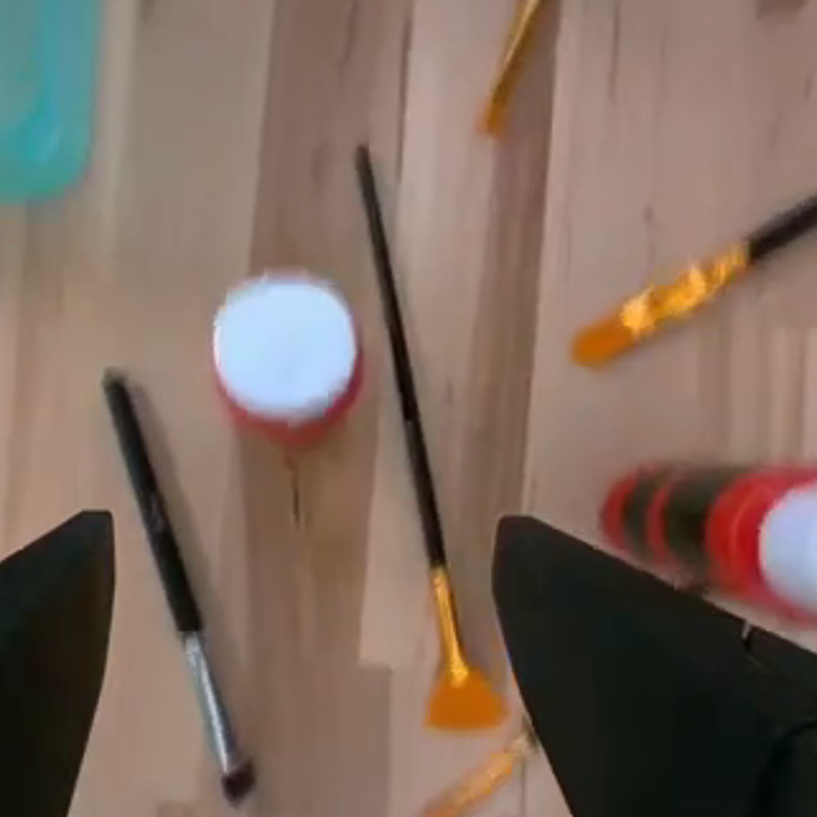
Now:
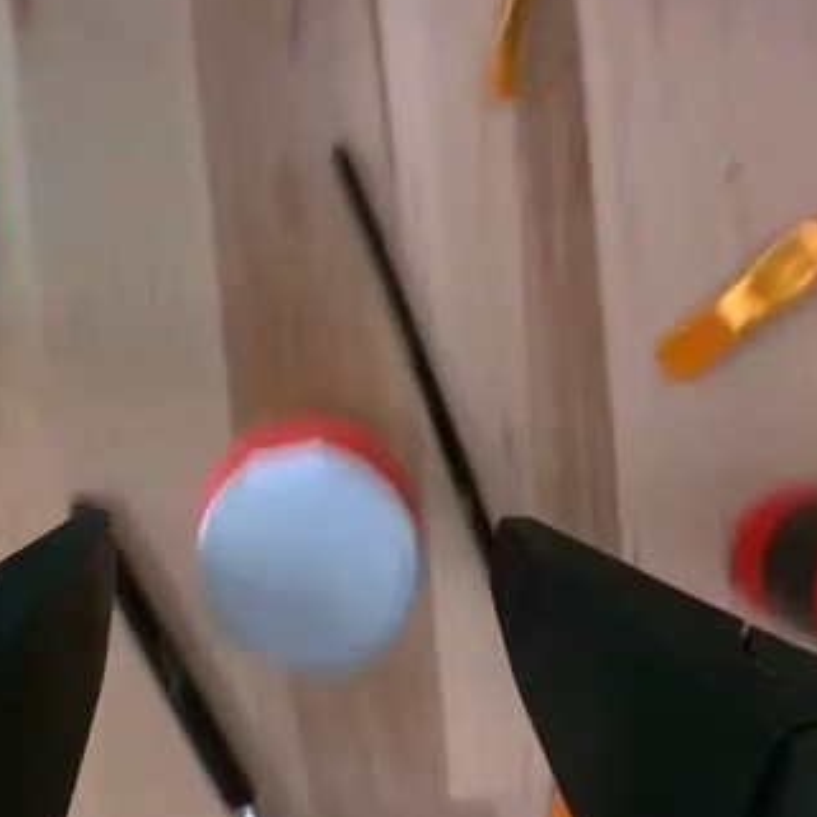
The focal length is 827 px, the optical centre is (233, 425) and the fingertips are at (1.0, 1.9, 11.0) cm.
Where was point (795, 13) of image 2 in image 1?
[711, 110]
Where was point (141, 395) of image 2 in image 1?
[176, 304]
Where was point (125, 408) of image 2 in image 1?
[162, 311]
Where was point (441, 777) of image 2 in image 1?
[355, 639]
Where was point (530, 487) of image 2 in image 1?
[461, 428]
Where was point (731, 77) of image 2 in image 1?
[658, 148]
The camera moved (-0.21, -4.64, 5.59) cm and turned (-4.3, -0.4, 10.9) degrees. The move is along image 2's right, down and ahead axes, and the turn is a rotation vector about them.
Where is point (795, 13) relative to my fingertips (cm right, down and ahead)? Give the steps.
In image 1: (711, 110)
Lens distortion: small
With the camera's turn undone = (711, 110) rotated by (4.3, 0.4, -10.9) degrees = (659, -55)
Parallax in x = 659 − 795 = -136 px
Pixels from centre = 659 − 233 = 426 px
Depth = (focal length × move right − pixels from centre × move ahead) / parallax = (827 × (-0.21) − 426 × 5.59) / (-136) = (-173.67 − 2381.34) / (-136) = -2555.01 / (-136) = 18.8 cm
Right of the camera ≈ 13.0 cm
Down from the camera ≈ -9.5 cm
From the fingertips = (right, down, depth) − fingertips = (13.0, -9.5, 18.8) − (1.0, 1.9, 11.0) = (12.0, -11.4, 7.8) cm
Between the fingers? no
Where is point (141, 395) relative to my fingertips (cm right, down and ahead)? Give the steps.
In image 1: (176, 304)
Lens distortion: small
With the camera's turn undone = (176, 304) rotated by (4.3, 0.4, -10.9) degrees = (153, 253)
Parallax in y = 253 − 395 = -142 px
Pixels from centre = 253 − 425 = -172 px
Depth = (focal length × move down − pixels from centre × move ahead) / parallax = (827 × (-4.64) − (-172) × 5.59) / (-142) = (-3837.28 − (-961.48)) / (-142) = -2875.8 / (-142) = 20.3 cm
Right of the camera = (x − centre x) × depth / focal length = (141 − 233) × 20.3 / 827 = -2.3 cm
Down from the camera = (y − centre y) × depth / focal length = (395 − 425) × 20.3 / 827 = -0.7 cm
From the fingertips = (right, down, depth) − fingertips = (-2.3, -0.7, 20.3) − (1.0, 1.9, 11.0) = (-3.3, -2.6, 9.3) cm
Between the fingers? no
